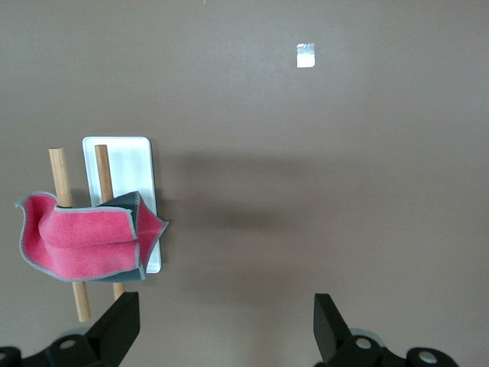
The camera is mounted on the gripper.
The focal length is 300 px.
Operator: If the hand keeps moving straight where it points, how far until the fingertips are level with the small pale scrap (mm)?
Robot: 287 millimeters.
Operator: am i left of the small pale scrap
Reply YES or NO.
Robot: YES.
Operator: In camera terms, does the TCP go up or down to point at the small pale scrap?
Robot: Up.
